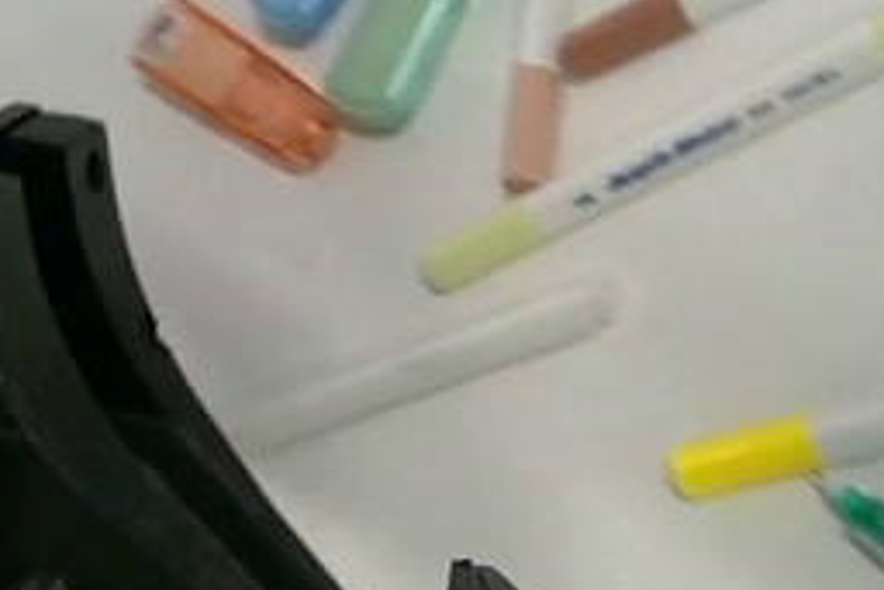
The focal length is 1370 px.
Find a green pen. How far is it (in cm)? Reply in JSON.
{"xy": [409, 18], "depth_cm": 36.3}
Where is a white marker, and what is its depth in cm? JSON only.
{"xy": [861, 53], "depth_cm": 29.2}
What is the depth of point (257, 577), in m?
0.249
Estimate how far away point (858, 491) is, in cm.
27.5
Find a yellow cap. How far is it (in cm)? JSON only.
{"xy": [775, 450], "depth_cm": 28.3}
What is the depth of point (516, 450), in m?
0.325
